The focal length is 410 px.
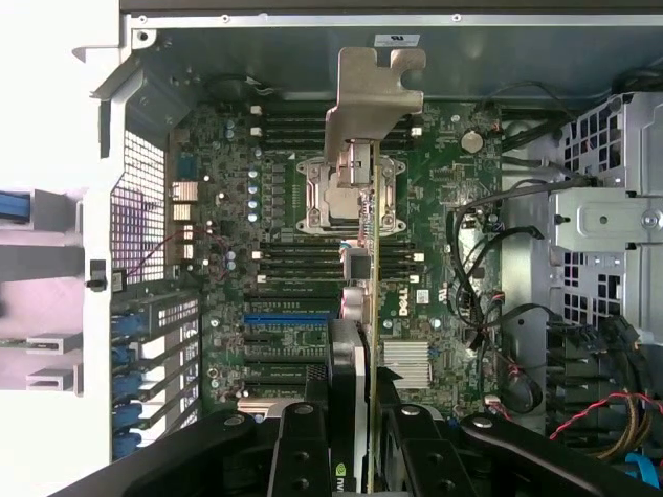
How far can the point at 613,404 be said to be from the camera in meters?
0.306

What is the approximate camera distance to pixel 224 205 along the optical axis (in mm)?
395

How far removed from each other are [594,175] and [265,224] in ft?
0.958

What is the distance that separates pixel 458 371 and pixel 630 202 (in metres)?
0.202

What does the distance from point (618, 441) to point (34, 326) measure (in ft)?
1.745

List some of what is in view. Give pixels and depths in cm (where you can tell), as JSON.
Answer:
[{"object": "processor socket", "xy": [330, 197], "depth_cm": 38.7}, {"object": "gpu", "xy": [366, 300]}]

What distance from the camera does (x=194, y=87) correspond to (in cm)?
34.7

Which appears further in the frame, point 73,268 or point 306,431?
point 73,268

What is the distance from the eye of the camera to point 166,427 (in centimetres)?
31.7

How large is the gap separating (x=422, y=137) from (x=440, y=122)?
0.087 ft

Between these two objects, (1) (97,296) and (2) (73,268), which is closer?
(1) (97,296)

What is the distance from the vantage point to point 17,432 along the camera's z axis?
0.417m

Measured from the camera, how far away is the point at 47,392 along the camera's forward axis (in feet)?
1.367

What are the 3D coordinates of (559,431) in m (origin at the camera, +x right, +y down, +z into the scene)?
(0.175, 0.141, 0.311)

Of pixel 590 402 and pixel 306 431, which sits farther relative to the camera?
pixel 590 402

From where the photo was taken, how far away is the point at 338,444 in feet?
0.416

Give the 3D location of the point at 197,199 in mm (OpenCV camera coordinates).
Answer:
(-120, -44, 368)

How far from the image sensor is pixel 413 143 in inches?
15.21
